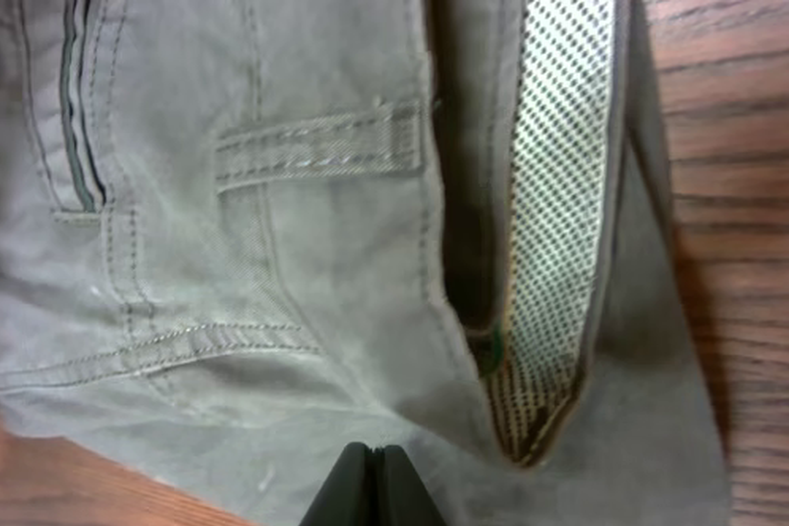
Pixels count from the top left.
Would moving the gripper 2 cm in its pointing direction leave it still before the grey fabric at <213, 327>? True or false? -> True
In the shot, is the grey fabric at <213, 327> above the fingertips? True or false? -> True.
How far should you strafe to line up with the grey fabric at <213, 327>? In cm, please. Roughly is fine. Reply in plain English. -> The off-center distance of the grey fabric at <213, 327> from the gripper centerline is 4 cm to the left.
